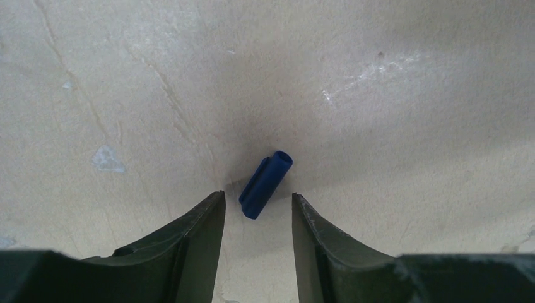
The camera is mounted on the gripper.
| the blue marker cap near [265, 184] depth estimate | 6 in |
